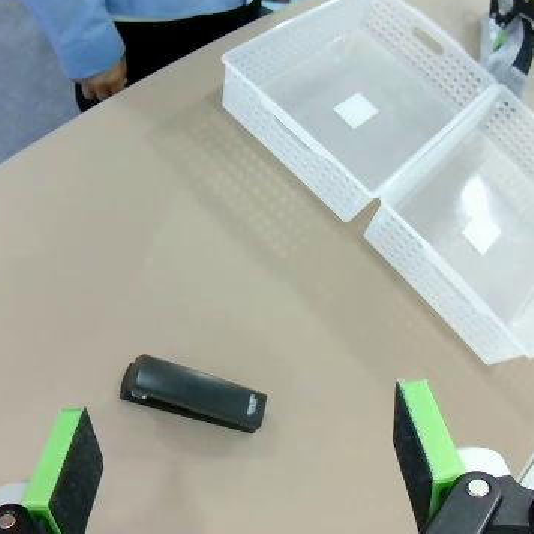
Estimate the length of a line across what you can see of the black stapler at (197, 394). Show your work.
Real size ~ 11.6 cm
Endpoints: (125, 375), (264, 412)
Size in pixels = sqrt((264 - 125)**2 + (412 - 375)**2) = 144 px
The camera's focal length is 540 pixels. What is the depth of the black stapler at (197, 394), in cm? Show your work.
Depth = focal length * real size / size in pixels = 540 * 11.6 / 144 = 43.5 cm
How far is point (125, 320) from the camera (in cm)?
48.1
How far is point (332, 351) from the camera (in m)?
0.496
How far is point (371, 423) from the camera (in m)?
0.471
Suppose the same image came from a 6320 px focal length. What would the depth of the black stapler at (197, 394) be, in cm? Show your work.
Depth = focal length * real size / size in pixels = 6320 * 11.6 / 144 = 509.1 cm
